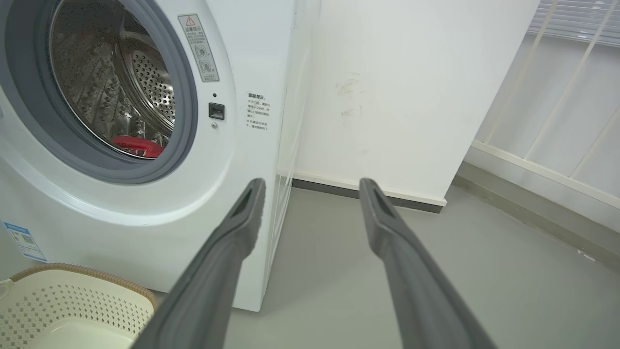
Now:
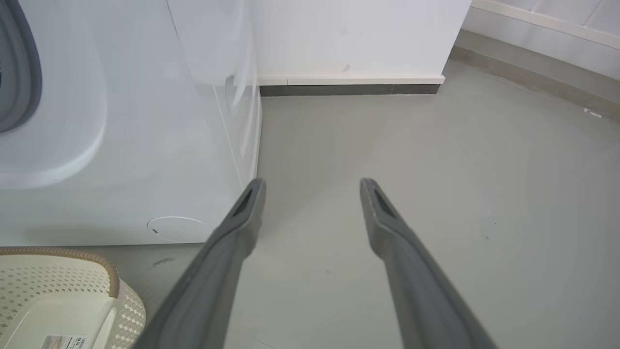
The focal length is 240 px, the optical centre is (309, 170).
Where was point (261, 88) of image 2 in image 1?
[293, 180]
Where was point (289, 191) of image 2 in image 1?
[301, 274]
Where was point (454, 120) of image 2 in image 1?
[454, 240]
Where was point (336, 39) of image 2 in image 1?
[360, 157]
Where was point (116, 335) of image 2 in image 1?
out of view
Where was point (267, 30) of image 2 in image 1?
[308, 142]
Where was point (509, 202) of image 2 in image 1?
[501, 327]
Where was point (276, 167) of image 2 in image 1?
[293, 250]
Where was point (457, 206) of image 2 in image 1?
hidden
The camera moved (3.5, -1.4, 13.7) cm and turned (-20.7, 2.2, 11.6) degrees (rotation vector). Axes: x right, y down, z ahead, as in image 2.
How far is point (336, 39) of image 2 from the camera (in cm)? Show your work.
Same point in image 1: (360, 157)
Lens distortion: small
Without the rotation = (360, 157) rotated by (20.7, -2.2, -11.6) degrees = (342, 55)
Shift in y = 55 − 39 = 16 px
Pixels from centre = 55 − 170 = -115 px
Depth = (focal length × move down − pixels from centre × move ahead) / shift = (240 × (-1.4) − (-115) × 13.7) / 16 = (-336 − (-1575.5)) / 16 = 1239.5 / 16 = 77.5 cm
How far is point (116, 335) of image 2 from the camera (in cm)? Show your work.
Same point in image 1: out of view, so can't triangulate
Depth ≈ 30.1 cm
